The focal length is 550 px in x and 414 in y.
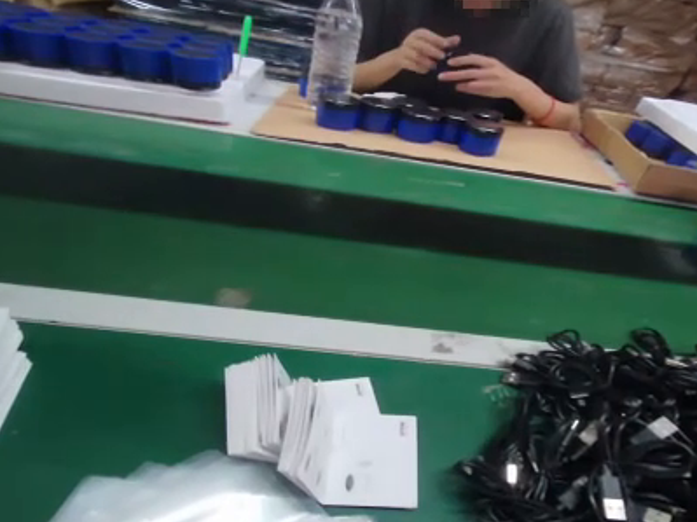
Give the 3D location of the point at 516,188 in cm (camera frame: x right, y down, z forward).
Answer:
(22.6, -12.7, 71.4)

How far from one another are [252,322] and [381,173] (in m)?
0.36

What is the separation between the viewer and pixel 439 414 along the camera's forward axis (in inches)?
13.86

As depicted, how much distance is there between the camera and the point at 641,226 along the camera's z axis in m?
0.69

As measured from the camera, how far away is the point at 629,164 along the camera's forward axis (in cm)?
78.3

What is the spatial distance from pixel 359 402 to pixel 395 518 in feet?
0.31

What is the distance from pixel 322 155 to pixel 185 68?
222 millimetres

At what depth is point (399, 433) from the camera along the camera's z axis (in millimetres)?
329

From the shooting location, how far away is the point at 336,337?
40.7 centimetres

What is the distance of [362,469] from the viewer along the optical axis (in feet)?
1.00

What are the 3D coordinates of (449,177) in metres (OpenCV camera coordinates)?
(0.136, -0.142, 0.711)

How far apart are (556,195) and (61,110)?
24.97 inches

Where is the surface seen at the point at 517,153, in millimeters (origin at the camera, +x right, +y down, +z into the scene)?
(263, -218, 827)

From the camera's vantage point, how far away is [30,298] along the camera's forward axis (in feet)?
1.31

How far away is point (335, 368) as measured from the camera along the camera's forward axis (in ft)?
1.24

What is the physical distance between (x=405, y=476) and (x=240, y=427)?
0.10m

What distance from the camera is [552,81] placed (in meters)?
0.97
